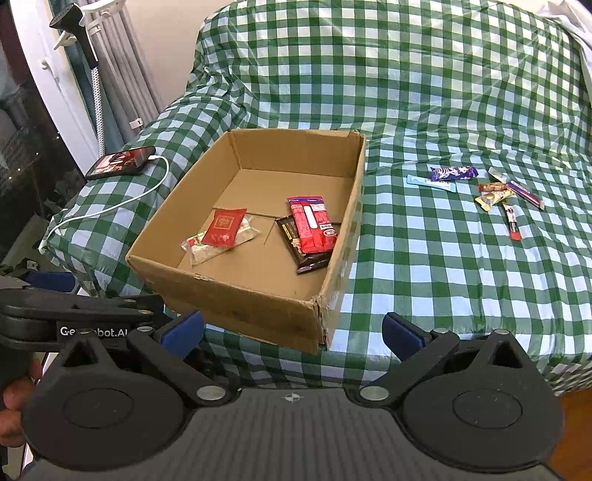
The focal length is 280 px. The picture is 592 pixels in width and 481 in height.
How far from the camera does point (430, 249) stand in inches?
16.56

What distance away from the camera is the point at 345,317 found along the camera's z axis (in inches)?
14.74

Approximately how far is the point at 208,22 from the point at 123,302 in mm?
866

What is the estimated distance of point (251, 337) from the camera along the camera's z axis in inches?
14.87

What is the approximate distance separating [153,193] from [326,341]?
0.382 meters

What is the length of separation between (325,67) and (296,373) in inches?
28.55

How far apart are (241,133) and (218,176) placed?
3.93 inches

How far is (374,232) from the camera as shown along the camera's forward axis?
0.465 meters

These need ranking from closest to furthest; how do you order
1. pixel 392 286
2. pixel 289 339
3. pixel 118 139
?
pixel 289 339 < pixel 392 286 < pixel 118 139

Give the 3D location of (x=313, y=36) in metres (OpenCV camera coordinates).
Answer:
(0.055, -0.565, 0.583)

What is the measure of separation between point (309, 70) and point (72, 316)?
76.6cm

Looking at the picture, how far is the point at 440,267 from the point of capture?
1.290 feet

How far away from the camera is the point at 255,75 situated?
0.673 m

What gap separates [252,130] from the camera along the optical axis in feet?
1.682

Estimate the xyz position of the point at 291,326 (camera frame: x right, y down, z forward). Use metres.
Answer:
(-0.002, 0.090, 0.306)

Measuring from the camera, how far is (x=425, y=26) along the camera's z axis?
48.3 centimetres

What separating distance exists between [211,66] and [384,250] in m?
0.716

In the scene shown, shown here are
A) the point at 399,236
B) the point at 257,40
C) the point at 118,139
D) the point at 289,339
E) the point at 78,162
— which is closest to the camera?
the point at 289,339

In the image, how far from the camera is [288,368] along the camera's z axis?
387 millimetres

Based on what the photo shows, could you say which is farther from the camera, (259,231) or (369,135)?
(369,135)

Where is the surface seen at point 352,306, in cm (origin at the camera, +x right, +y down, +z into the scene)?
(8.4, 8.3, 38.3)

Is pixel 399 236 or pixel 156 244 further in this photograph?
pixel 399 236

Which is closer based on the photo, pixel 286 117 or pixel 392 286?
pixel 392 286
